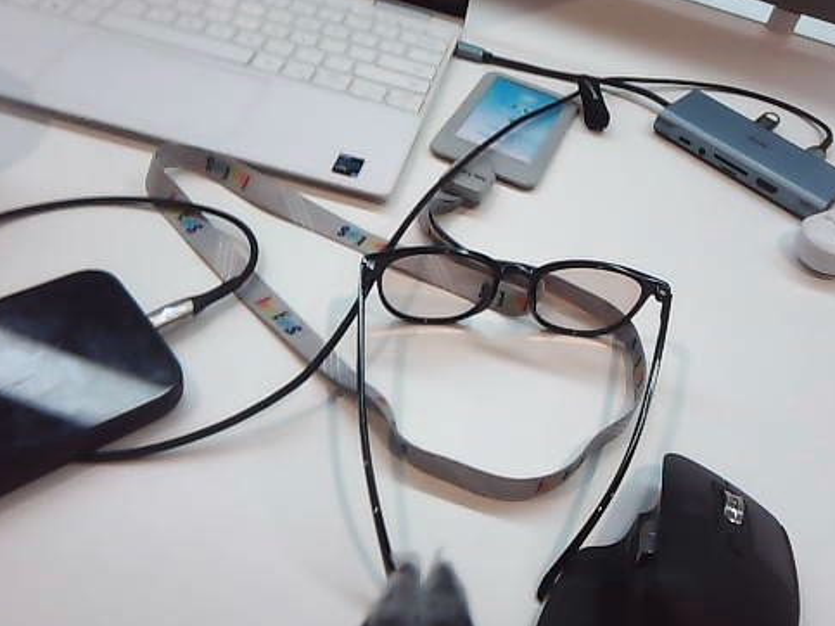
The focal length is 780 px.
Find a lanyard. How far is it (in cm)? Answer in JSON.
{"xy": [277, 196], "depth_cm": 40.4}
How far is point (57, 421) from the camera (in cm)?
28.5
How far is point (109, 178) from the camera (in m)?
0.395
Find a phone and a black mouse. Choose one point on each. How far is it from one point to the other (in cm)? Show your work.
Phone: pixel (54, 369), depth ≈ 29.9 cm
Black mouse: pixel (687, 602), depth ≈ 24.4 cm
Offset across the image ≈ 23.5 cm
Depth offset = 29.9 - 24.4 = 5.5 cm
Distance = sqrt(offset across the image^2 + depth offset^2) = sqrt(23.5^2 + 5.5^2) = 24.1 cm
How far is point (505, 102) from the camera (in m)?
0.508
